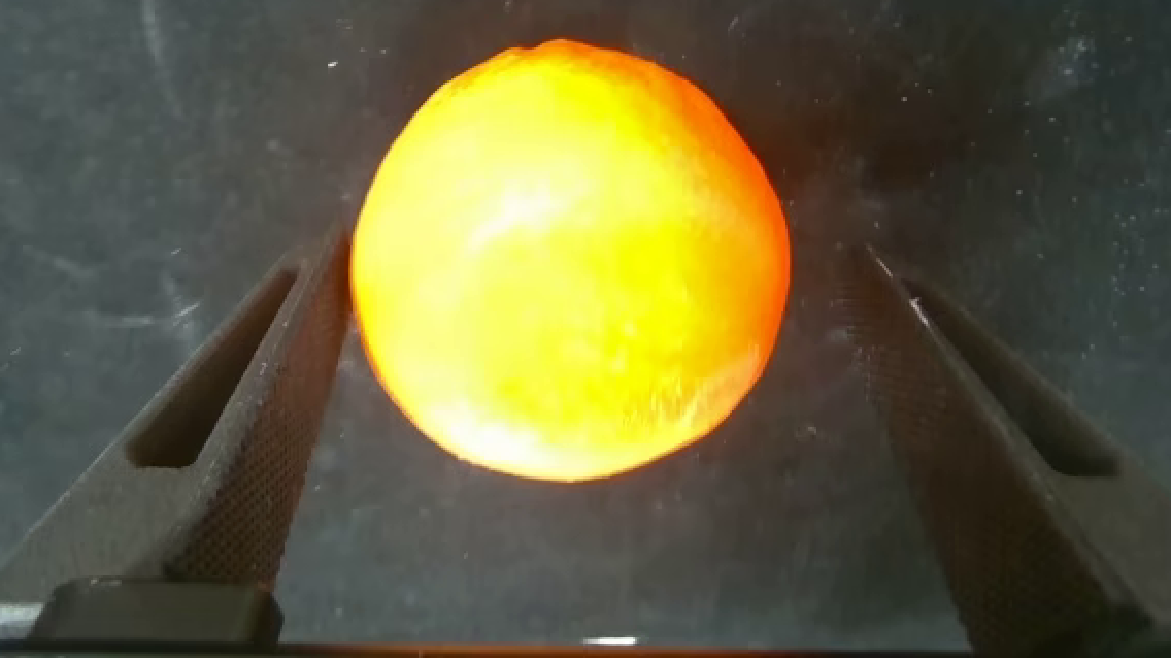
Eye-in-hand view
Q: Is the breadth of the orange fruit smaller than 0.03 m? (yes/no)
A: No
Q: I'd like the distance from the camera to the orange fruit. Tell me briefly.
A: The camera sees the orange fruit at a depth of 0.095 m.
